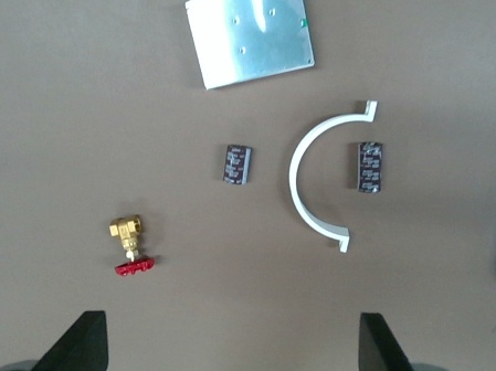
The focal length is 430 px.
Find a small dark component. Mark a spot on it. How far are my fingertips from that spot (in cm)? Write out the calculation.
Where the fingertips would meet: pixel (232, 336), depth: about 16.4 cm
Small dark component: pixel (238, 154), depth: about 53.2 cm
Ahead = object depth - fingertip depth = 53.2 - 16.4 = 36.8 cm
Right of the fingertips: about -1.7 cm
Down from the fingertips: about -8.8 cm
Straight-line distance = sqrt(ahead^2 + right^2 + down^2) = sqrt(36.8^2 + (-1.7)^2 + (-8.8)^2) = 37.9 cm
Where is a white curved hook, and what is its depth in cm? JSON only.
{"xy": [338, 233], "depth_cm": 56.5}
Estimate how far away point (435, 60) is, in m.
0.532
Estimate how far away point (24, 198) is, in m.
0.572
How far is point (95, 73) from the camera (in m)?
0.533
